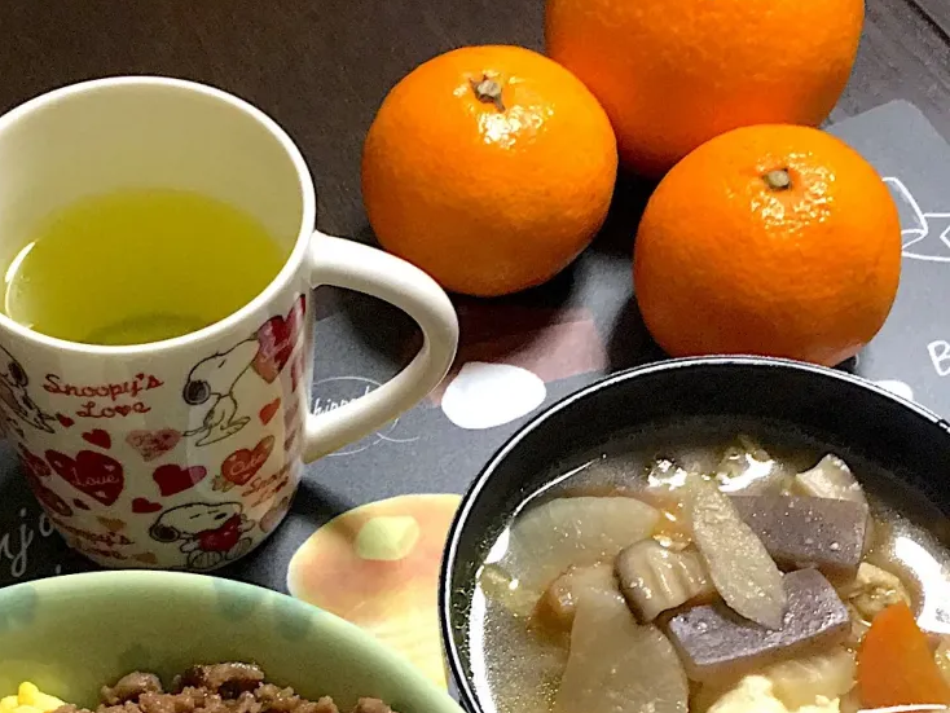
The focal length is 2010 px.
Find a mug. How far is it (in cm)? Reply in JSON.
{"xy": [175, 396], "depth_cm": 38.8}
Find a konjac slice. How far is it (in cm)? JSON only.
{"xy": [756, 642], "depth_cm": 40.9}
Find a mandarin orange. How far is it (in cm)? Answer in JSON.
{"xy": [707, 9], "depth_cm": 46.0}
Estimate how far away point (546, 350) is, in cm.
48.6
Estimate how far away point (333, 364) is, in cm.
48.5
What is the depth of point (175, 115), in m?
0.428
